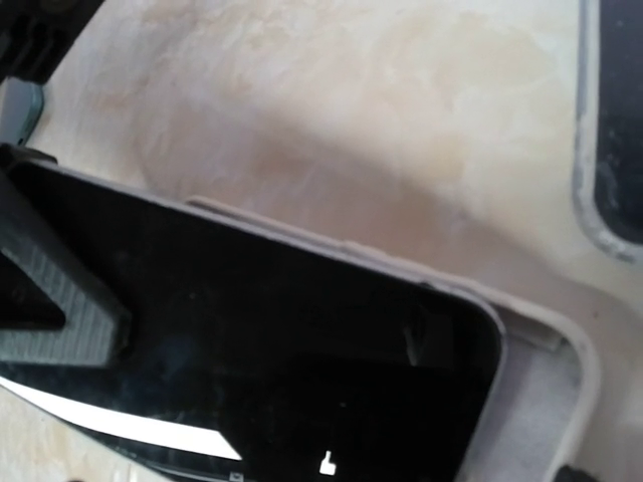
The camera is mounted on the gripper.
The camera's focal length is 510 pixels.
Verify: pixel (x=132, y=217) has smaller depth from the camera than pixel (x=629, y=447).
Answer:
no
Quick check: how far is pixel (x=98, y=286) from pixel (x=300, y=439) in mm? Answer in a sentence.
Answer:
They're about 62mm apart.
What's the straight distance from pixel (x=87, y=48) over to pixel (x=132, y=217) in mm? Tell me briefly.
Answer:
About 238mm, straight-line.
Which sits closer to the camera, pixel (x=252, y=96) or pixel (x=98, y=286), in this frame? Answer in a sentence.
Answer:
Pixel (x=98, y=286) is closer.
Would you say pixel (x=87, y=48) is behind pixel (x=394, y=321), depth-wise, from the camera's view?
Answer:
yes
Pixel (x=300, y=439) is how far from the camera in mm? Tell me briefly.
Answer:
Somewhere near 112mm.
How far apart, point to point, are pixel (x=252, y=96) and pixel (x=629, y=447) in mm? Tell me briefly.
Answer:
approx 163mm
